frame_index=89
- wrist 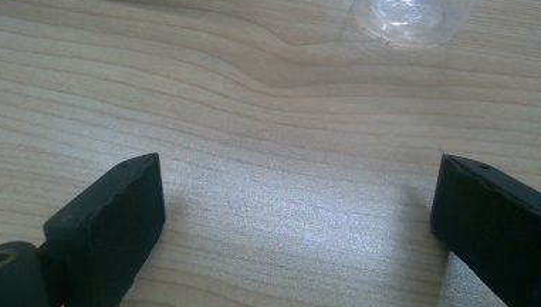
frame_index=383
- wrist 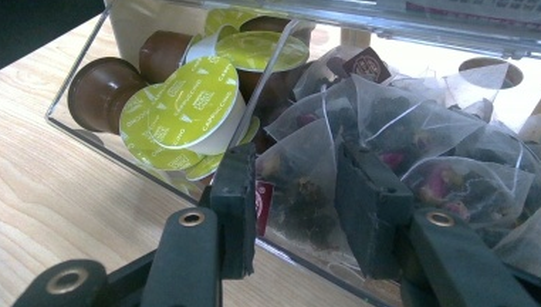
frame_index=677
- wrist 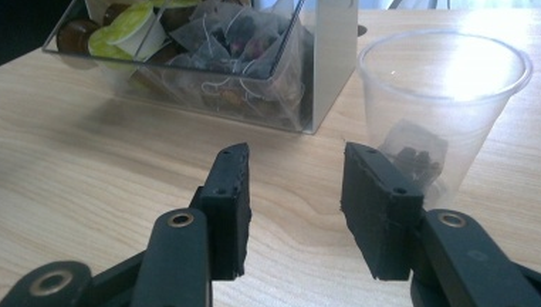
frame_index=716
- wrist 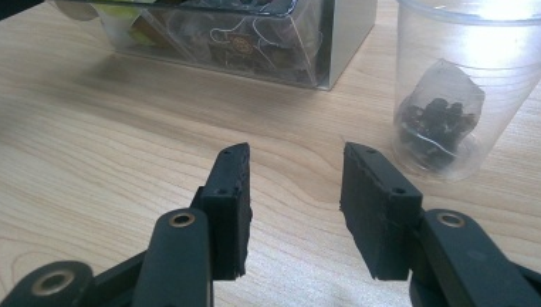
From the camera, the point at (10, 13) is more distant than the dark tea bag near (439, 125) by 39.9 cm.
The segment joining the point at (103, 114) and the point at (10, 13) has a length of 48.4 cm.
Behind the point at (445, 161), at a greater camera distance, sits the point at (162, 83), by 12.2 cm.
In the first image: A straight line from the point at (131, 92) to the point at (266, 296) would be 9.3 cm long.
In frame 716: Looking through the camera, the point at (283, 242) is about 15.8 cm away.
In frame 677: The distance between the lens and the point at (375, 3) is 167.4 cm.
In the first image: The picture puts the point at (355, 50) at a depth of 13.4 cm.
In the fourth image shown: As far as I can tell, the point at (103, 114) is 26.3 cm from the camera.
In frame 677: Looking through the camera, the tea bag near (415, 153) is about 15.0 cm away.
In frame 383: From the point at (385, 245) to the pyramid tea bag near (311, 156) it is 6.1 cm.
